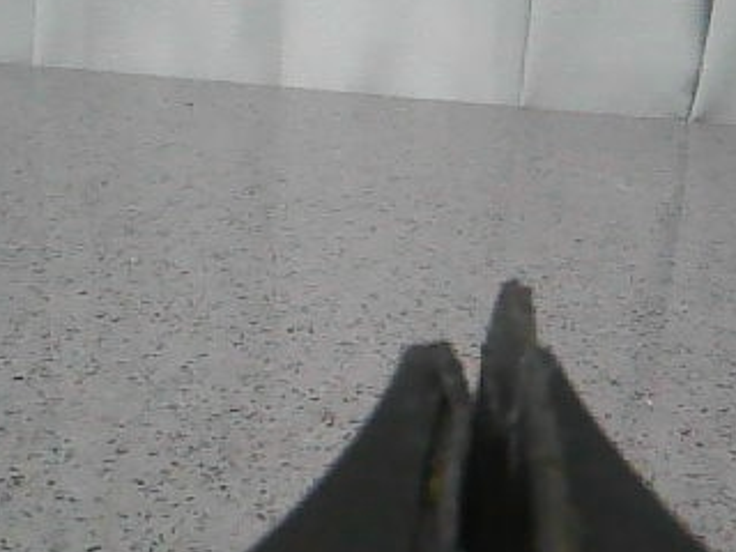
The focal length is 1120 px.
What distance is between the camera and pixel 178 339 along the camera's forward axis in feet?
1.31

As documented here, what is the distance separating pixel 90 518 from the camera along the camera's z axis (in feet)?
0.99

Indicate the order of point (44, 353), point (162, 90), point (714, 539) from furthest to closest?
point (162, 90)
point (44, 353)
point (714, 539)

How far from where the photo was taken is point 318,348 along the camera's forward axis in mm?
397

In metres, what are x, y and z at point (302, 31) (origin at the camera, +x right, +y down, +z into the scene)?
(-0.044, -0.161, 0.741)

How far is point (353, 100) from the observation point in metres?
0.74

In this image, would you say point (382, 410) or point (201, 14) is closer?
point (382, 410)

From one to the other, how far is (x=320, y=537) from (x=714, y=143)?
2.158 ft

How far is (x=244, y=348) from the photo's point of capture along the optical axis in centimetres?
39.4

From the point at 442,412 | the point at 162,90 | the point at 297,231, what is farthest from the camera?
the point at 162,90

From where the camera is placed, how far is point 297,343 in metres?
0.40

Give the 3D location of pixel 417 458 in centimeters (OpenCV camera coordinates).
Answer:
(0.4, 1.5, 9.3)

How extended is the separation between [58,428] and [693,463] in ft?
0.61

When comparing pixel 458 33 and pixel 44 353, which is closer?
pixel 44 353

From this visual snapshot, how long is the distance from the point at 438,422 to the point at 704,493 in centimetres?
24.3

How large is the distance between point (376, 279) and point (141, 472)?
157 mm

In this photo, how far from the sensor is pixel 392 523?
0.270ft

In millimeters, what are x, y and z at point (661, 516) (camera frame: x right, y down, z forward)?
(22, 18, 84)

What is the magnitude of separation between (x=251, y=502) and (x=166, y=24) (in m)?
0.50

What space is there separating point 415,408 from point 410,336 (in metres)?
0.30

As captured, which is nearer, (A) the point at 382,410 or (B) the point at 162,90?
(A) the point at 382,410

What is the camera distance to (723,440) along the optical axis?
350 millimetres

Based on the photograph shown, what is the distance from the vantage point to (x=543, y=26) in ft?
2.39
